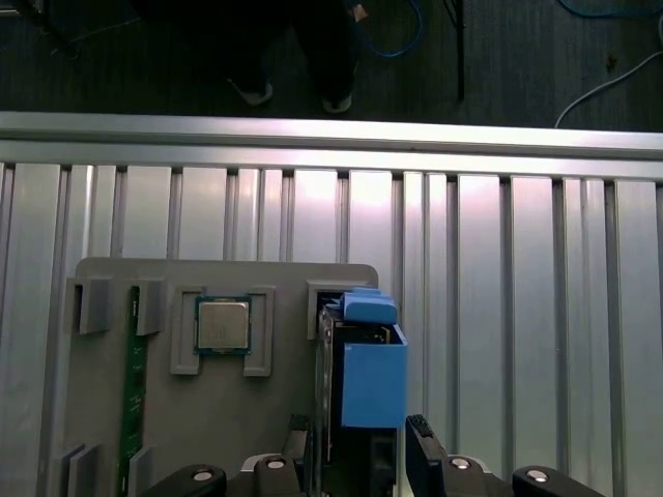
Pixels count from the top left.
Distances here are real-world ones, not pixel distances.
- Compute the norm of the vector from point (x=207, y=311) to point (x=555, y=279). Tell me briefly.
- Roughly 247 millimeters in a straight line.
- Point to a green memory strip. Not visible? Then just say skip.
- (x=132, y=384)
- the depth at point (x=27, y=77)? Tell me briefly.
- Close to 1140 millimeters.
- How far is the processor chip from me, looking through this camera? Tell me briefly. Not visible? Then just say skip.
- 264 millimeters.
